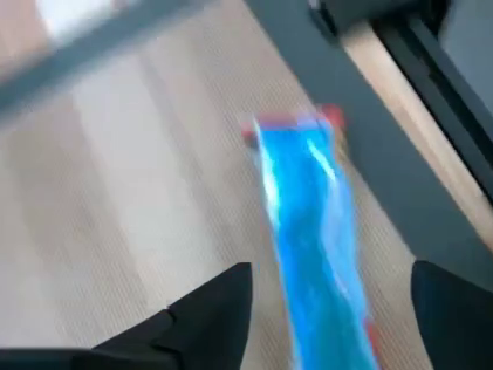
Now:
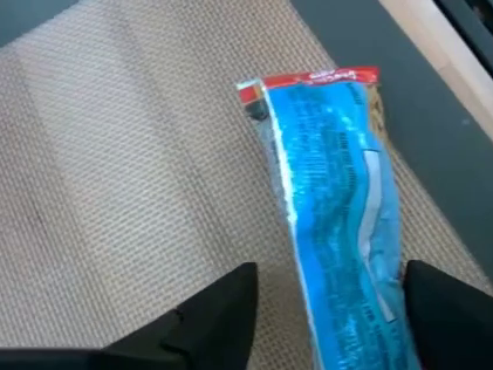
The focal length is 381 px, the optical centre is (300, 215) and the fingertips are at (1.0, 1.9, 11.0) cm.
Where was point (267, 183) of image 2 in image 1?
[260, 197]
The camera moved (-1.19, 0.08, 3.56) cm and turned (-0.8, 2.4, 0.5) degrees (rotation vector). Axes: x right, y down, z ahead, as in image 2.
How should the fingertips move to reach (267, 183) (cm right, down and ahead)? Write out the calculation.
In image 1: (260, 197)
Lens distortion: small
Corrected for the turn = (260, 197) rotated by (0.8, -2.4, -0.5) degrees = (244, 192)
Disparity in x = 244 - 267 = -23 px
Pixels from centre = 244 - 300 = -56 px
Depth = (focal length * move right - pixels from centre * move ahead) / disparity = (381 * (-1.19) - (-56) * 3.56) / (-23) = (-453.39 - (-199.36)) / (-23) = -254.03 / (-23) = 11.0 cm
Right of the camera = (x - centre x) * depth / focal length = (267 - 300) * 11.0 / 381 = -1.0 cm
Down from the camera = (y - centre y) * depth / focal length = (183 - 215) * 11.0 / 381 = -0.9 cm
From the fingertips = (right, down, depth) - fingertips = (-1.0, -0.9, 11.0) - (1.0, 1.9, 11.0) = (-2.0, -2.8, 0.0) cm
Between the fingers? no
